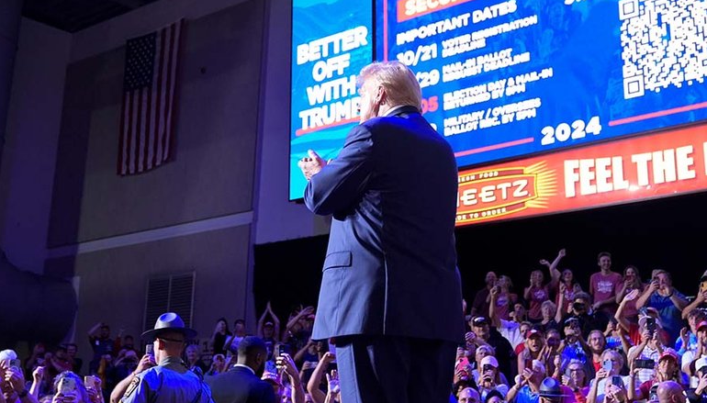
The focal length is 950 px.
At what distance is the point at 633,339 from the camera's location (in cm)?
853

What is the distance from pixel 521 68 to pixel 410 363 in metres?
7.46

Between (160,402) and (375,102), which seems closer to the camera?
(375,102)

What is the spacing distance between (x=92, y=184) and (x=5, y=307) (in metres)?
2.83

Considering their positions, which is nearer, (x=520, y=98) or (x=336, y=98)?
(x=520, y=98)

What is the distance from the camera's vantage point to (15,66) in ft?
53.2

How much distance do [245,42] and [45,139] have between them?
4.61 metres

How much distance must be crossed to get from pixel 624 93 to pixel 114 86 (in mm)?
10038

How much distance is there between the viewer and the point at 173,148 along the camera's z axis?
15.2m

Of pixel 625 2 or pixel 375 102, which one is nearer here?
pixel 375 102

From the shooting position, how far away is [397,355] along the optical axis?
2.37 metres

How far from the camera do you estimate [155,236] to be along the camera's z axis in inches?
594

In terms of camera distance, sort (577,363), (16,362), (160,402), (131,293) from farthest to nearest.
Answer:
(131,293) > (577,363) > (16,362) > (160,402)

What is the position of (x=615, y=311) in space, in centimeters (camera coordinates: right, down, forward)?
(247, 104, 908)

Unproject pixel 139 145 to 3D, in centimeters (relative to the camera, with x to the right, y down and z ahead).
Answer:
(-353, -92, 1560)

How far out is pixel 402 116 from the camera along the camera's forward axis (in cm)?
262

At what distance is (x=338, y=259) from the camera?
246cm

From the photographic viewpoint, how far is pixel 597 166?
8.98 m

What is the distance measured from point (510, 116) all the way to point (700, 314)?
104 inches

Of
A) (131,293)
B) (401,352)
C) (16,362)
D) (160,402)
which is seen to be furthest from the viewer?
(131,293)

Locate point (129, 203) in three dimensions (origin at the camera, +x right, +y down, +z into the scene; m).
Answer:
(-3.68, 0.03, 15.61)

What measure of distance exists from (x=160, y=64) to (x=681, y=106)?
9420 millimetres

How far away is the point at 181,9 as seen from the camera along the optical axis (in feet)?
51.5
